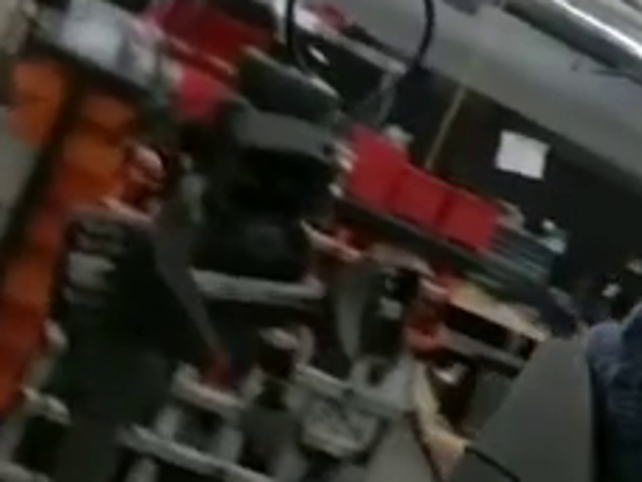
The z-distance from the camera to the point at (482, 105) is 5.39 meters.
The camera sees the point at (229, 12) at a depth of 4.57 meters.
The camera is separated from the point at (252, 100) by 0.54 meters.
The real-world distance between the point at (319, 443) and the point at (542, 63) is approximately 3.64 meters.
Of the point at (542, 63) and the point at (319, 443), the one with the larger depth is the point at (542, 63).
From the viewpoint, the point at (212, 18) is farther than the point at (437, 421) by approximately 2.06 meters.
